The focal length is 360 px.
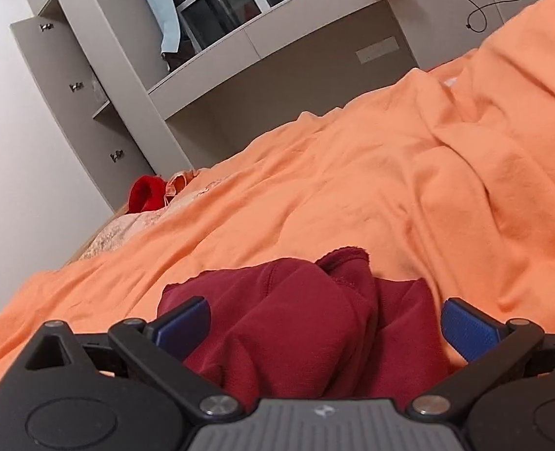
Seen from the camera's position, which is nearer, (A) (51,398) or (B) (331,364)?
(A) (51,398)

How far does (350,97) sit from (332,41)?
374 mm

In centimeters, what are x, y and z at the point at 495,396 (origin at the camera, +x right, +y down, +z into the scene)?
(3.9, 3.2, 5.2)

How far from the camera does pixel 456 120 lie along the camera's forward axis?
12.84 inches

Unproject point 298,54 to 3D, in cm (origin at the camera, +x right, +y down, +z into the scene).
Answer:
(10.6, -106.2, 207.5)

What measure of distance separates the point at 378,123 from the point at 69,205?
2.027m

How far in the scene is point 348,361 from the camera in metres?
0.168

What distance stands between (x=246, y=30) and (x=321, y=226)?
160.1 cm

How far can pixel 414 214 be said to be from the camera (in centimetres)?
24.2

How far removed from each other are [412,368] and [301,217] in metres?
0.244

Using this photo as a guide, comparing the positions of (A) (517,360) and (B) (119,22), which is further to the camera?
(B) (119,22)

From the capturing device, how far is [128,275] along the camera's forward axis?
588 mm

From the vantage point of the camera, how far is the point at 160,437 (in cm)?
5.1

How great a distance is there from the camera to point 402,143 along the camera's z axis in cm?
34.0

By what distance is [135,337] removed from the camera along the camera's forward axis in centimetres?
8.5

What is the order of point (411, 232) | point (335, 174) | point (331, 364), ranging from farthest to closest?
point (335, 174)
point (411, 232)
point (331, 364)

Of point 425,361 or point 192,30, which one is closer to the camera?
point 425,361

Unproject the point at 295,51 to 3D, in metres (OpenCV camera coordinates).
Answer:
(0.089, -1.081, 2.064)

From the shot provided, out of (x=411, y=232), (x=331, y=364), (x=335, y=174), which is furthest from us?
(x=335, y=174)

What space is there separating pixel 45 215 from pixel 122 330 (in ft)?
7.006

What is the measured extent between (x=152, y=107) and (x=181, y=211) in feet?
5.168

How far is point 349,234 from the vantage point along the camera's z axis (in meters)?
0.301

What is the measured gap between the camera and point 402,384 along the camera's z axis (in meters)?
0.155
